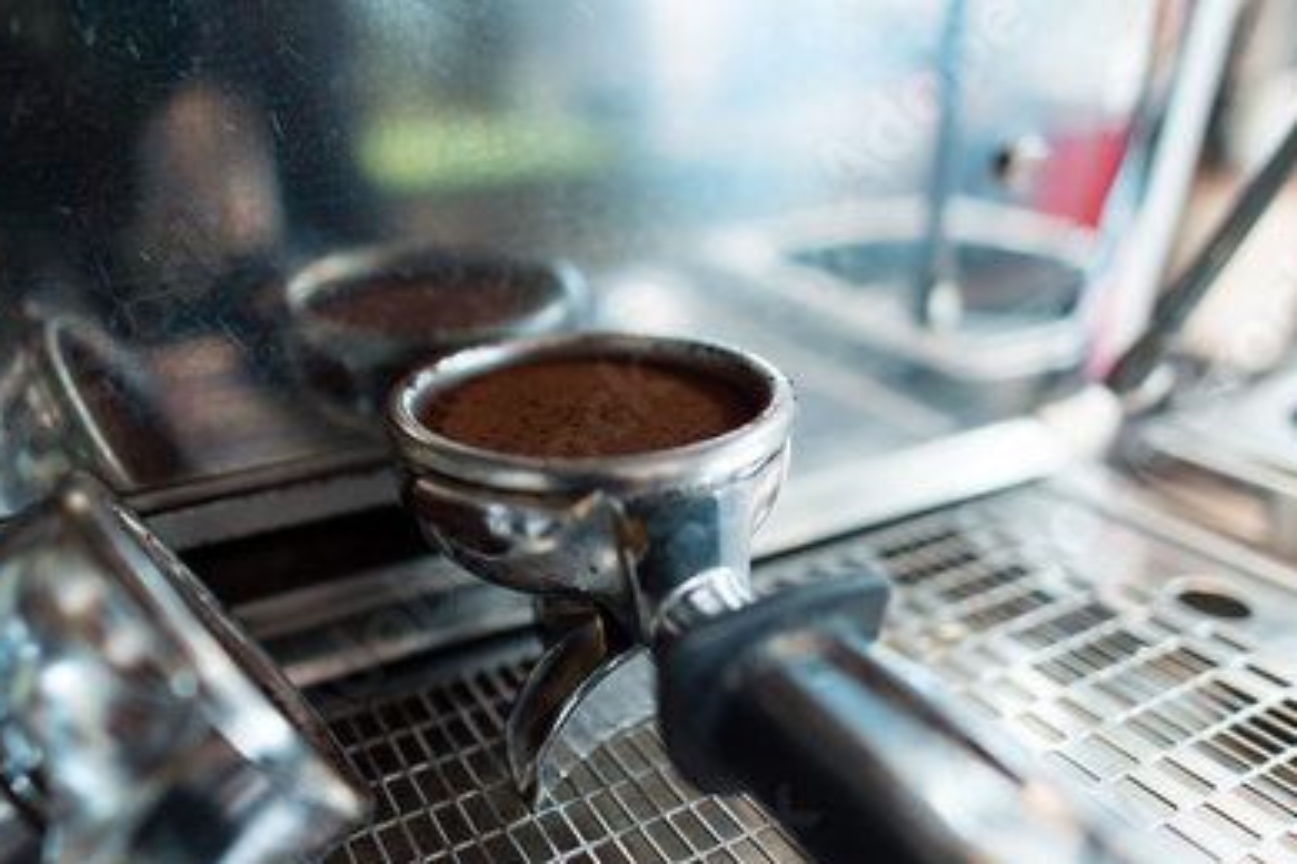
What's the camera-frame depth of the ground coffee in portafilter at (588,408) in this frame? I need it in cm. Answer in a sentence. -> The distance from the camera to the ground coffee in portafilter at (588,408) is 20 centimeters.
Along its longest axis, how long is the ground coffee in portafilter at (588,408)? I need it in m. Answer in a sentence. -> The estimate for the length of the ground coffee in portafilter at (588,408) is 0.06 meters.
